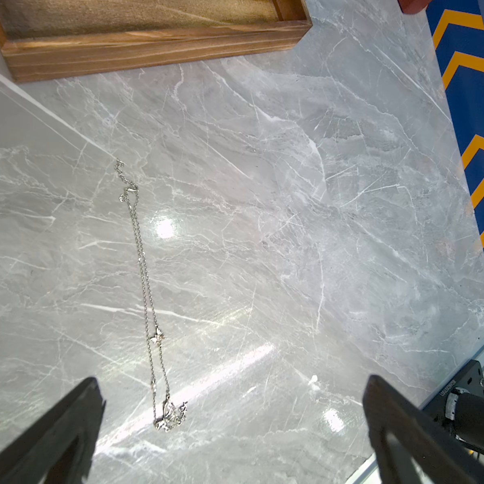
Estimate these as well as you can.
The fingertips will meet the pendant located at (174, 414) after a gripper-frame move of 5.2 centimeters left, 14.5 centimeters down and 8.2 centimeters forward.
